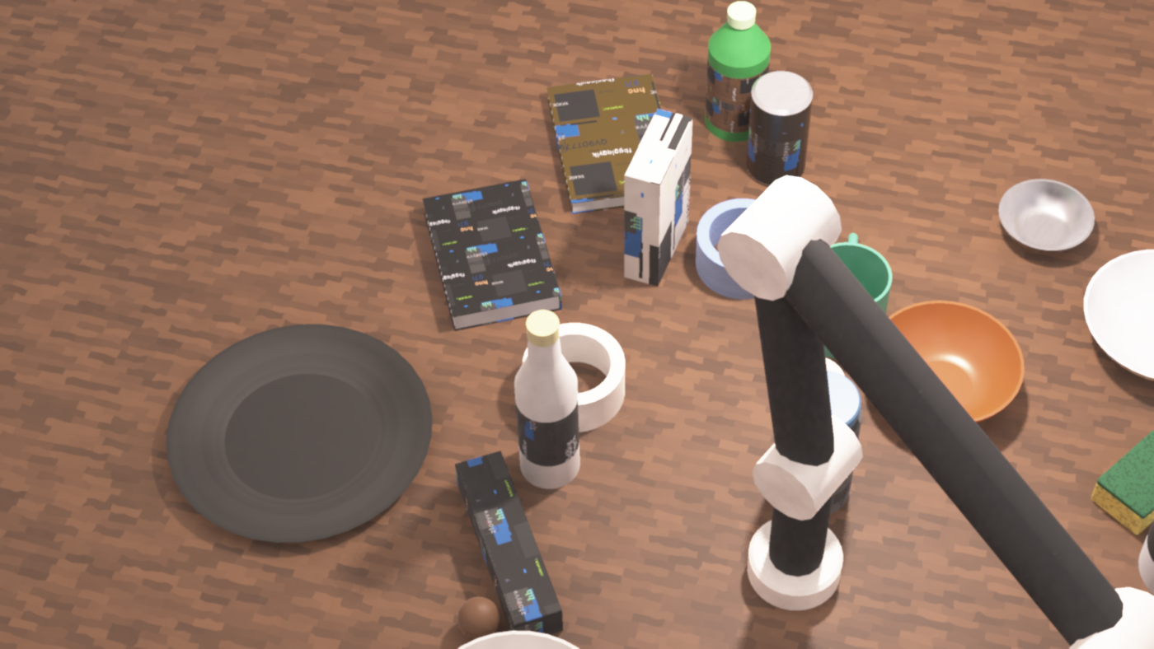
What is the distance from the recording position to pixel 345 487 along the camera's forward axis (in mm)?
1986

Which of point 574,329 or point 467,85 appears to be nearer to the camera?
point 574,329

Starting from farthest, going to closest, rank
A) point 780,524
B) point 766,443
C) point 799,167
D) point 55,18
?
point 55,18 > point 799,167 > point 766,443 > point 780,524

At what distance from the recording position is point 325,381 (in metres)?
2.068

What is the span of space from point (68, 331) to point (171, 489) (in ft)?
0.798

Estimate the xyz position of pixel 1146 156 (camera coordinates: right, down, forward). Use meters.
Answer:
(0.641, -0.189, 2.244)

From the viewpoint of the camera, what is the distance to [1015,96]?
7.564 feet

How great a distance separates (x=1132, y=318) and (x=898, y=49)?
1.500ft

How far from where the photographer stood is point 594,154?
2237mm

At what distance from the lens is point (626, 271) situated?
2142 mm

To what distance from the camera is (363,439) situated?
202.3cm

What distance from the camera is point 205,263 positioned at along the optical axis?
217.5 cm

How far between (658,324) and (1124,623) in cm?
75.4

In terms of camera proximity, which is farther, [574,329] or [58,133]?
[58,133]

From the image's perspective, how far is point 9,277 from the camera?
2.167 meters

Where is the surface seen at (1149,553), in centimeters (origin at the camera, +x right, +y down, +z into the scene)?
(54.0, 21.6, 188.1)

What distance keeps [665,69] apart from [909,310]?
46.8 cm
